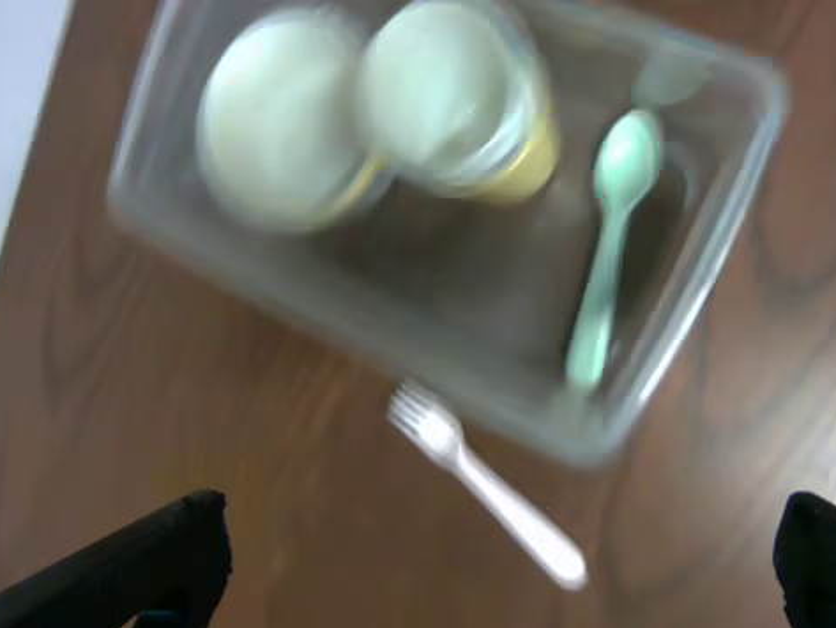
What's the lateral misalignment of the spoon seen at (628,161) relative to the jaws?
Right: 7.6cm.

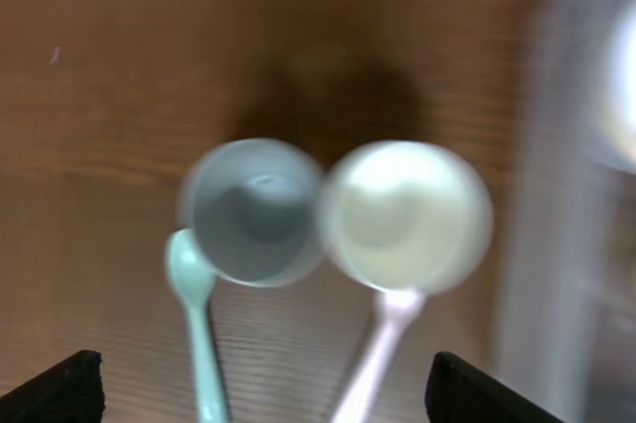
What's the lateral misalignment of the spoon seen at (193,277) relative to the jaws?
Left: 4.6cm.

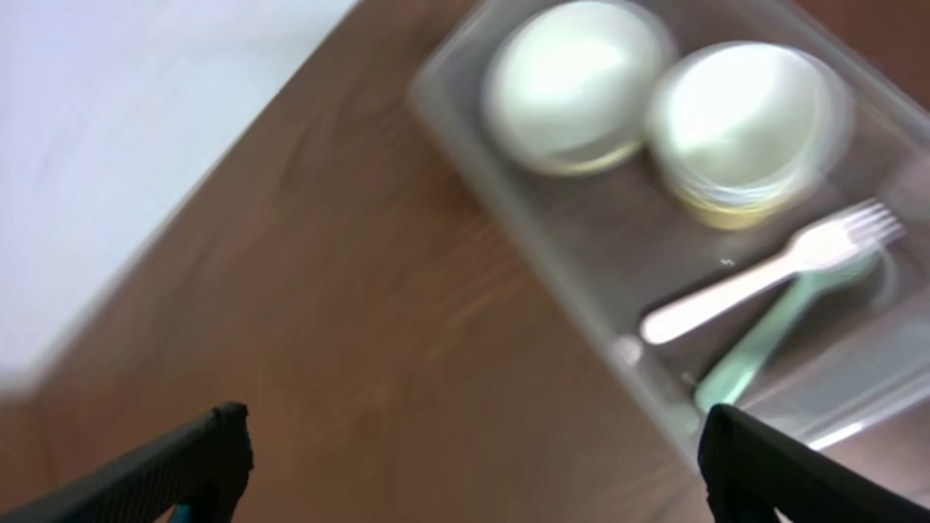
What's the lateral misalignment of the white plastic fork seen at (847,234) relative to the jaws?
Right: 24.2cm.

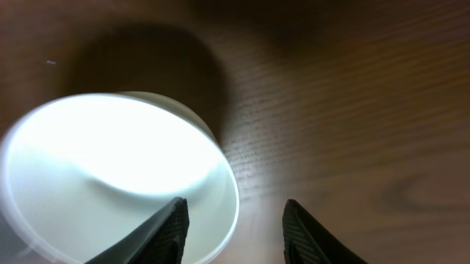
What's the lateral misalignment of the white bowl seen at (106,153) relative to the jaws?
Left: 8.2cm.

